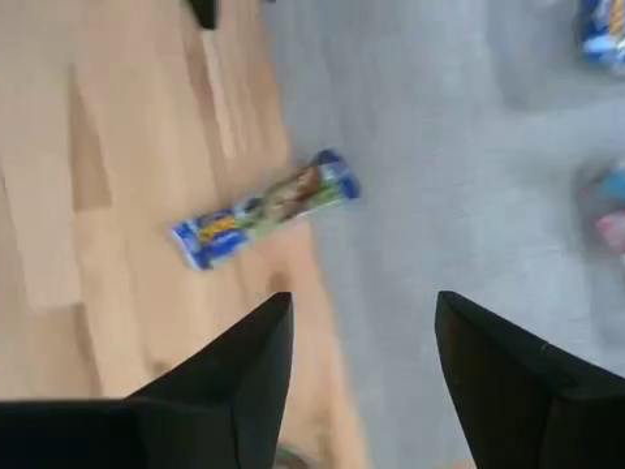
I'm checking: the spot at pixel column 574, row 160 further than 24 inches from the camera?
A. No
B. Yes
Answer:
A
Is the spot at pixel column 323, row 448 in excess of 6.4 inches from the lens?
A. No
B. Yes
Answer:
B
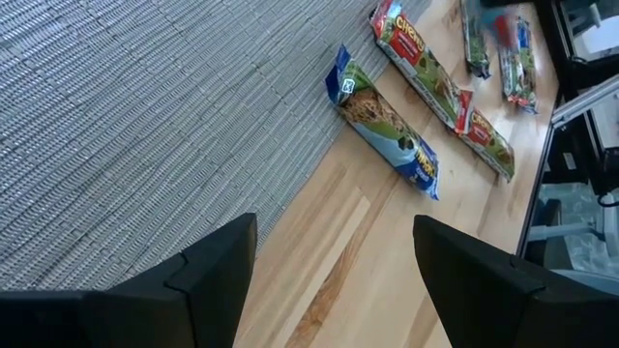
I'm checking: the spot at pixel column 566, row 88 further than 29 inches from the camera?
A. Yes
B. No
Answer:
B
Is the spot at pixel column 131, row 150 in excess of 10 inches from the lens?
A. No
B. Yes
Answer:
A
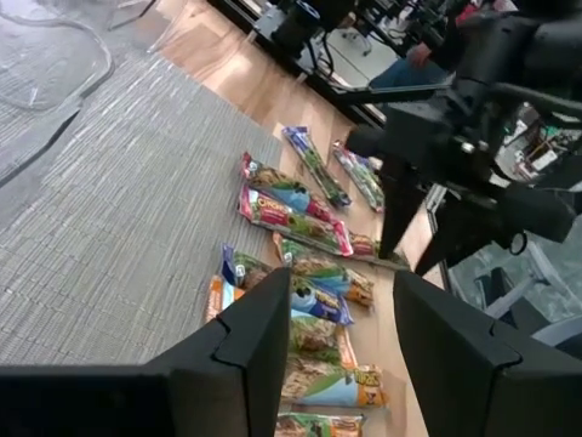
I'm checking: the spot at pixel column 234, row 86 further than 28 inches from the camera?
A. Yes
B. No
Answer:
B
Is the spot at pixel column 183, row 128 in excess of 30 inches from the lens?
A. No
B. Yes
Answer:
A
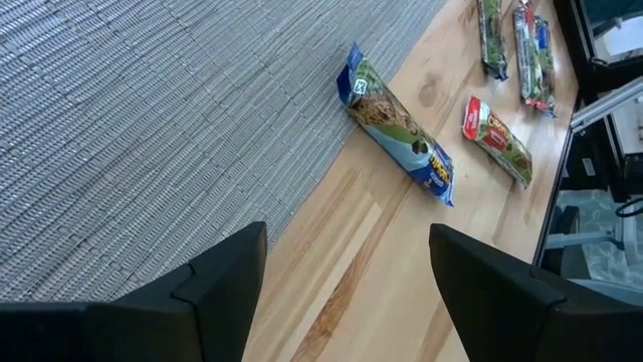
I'm checking: the spot at pixel column 211, row 72 further than 9.5 inches from the camera?
A. Yes
B. No
Answer:
B
Is the spot at pixel column 233, row 104 in excess of 3 inches from the lens?
A. No
B. Yes
Answer:
B
